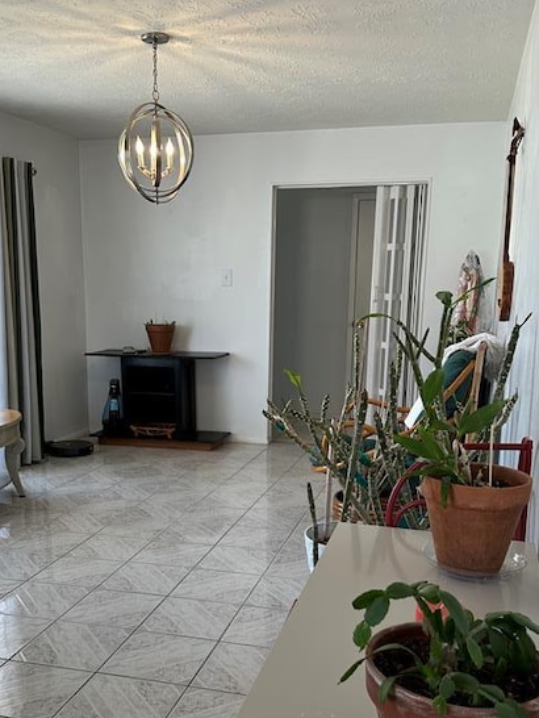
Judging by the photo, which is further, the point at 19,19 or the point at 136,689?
the point at 19,19

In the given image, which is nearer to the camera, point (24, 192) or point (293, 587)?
point (293, 587)

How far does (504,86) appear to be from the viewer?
14.4ft

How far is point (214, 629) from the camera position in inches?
105

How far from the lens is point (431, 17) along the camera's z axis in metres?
3.24

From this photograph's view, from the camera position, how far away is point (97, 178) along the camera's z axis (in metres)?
6.14

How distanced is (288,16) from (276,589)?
2380mm

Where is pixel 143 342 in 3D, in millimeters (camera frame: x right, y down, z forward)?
(-1048, -128, 6167)

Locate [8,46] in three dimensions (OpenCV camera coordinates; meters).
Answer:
(-1.24, -1.47, 3.63)

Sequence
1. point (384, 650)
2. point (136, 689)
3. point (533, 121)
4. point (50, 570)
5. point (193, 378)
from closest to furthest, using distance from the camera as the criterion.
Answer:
point (384, 650)
point (136, 689)
point (533, 121)
point (50, 570)
point (193, 378)

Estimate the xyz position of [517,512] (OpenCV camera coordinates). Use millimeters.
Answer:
(428, 266, 1267)

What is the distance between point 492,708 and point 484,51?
363 centimetres

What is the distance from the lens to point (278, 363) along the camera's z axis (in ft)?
22.3

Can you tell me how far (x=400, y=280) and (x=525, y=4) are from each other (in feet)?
8.75

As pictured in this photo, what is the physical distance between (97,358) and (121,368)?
0.42 m

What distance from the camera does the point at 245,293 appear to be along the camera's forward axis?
592 centimetres

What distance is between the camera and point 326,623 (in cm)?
110

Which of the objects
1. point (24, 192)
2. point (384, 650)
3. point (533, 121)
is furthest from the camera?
point (24, 192)

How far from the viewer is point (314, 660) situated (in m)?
0.99

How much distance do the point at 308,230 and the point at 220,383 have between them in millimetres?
1728

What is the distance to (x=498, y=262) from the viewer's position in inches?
191

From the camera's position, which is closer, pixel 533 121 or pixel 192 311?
pixel 533 121

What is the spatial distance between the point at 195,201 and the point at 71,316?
1.36 metres
